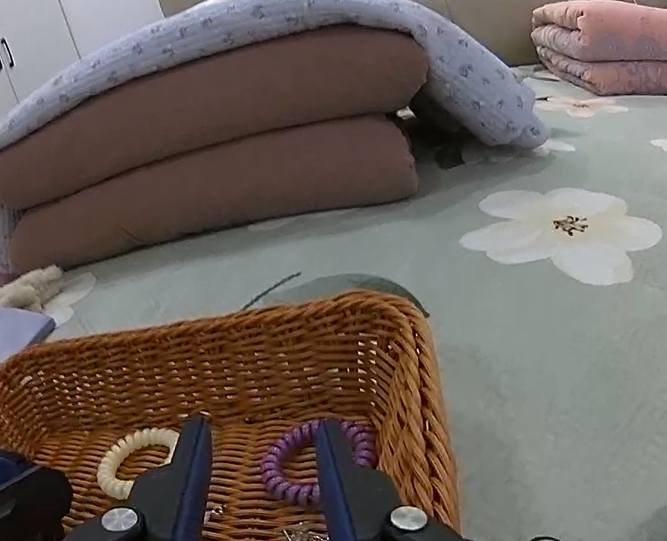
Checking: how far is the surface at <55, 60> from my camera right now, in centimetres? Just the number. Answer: 152.1
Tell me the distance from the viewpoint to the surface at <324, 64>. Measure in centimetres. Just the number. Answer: 49.2
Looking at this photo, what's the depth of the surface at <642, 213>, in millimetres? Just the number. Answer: 387
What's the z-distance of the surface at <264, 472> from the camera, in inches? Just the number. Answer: 7.8
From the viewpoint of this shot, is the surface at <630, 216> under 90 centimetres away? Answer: Yes.
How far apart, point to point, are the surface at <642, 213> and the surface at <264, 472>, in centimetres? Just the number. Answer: 41.6
